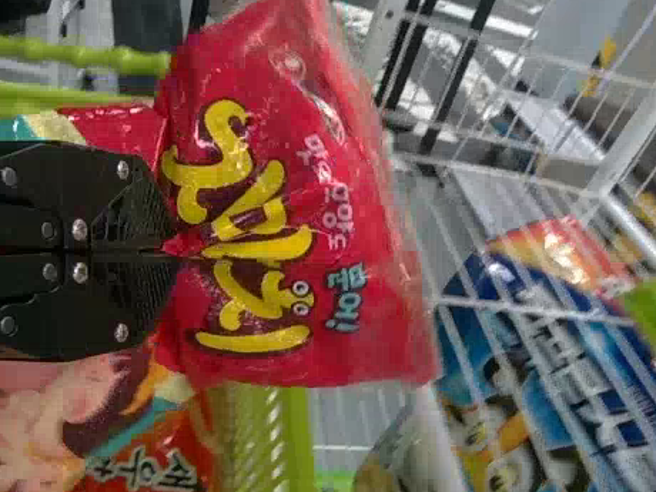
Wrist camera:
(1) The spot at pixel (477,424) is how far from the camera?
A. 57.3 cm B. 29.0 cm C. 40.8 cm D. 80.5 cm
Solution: C. 40.8 cm
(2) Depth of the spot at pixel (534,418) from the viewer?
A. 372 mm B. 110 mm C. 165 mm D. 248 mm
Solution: A. 372 mm
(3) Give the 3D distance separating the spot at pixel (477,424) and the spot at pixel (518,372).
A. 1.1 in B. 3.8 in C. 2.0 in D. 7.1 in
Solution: C. 2.0 in
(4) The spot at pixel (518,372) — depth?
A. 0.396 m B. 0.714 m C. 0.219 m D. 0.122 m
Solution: A. 0.396 m
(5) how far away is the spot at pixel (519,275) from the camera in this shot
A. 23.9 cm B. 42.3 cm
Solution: B. 42.3 cm
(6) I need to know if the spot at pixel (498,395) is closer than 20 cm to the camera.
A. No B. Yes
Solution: A. No
